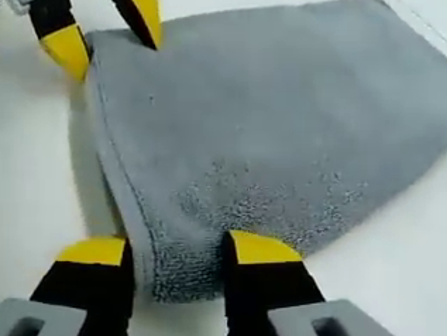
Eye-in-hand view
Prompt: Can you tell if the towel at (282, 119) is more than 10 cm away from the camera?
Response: yes

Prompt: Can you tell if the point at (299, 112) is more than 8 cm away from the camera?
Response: yes

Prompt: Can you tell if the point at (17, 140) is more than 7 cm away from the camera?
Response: yes

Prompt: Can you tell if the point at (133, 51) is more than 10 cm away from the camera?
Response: yes

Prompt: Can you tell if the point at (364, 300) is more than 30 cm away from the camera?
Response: no

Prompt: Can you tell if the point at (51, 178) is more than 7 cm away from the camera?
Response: yes

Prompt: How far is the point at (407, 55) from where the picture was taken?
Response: 25.0 cm

